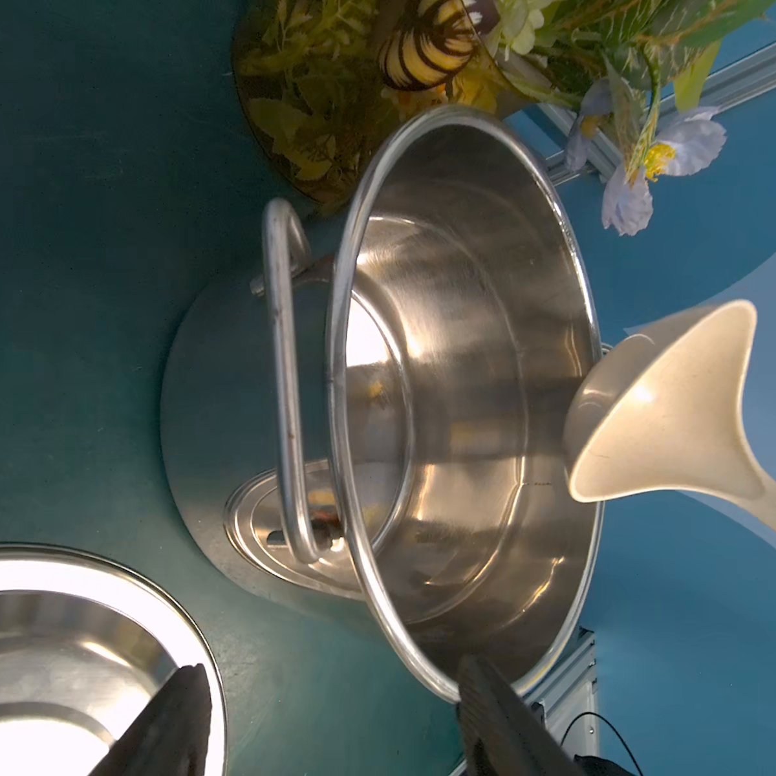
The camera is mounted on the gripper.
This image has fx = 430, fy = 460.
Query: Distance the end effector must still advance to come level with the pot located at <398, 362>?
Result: 306 mm
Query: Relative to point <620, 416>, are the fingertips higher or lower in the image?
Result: lower
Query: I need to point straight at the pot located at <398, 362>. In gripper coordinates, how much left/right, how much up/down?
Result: 54 mm right; 62 mm down
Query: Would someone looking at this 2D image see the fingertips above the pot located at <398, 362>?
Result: no
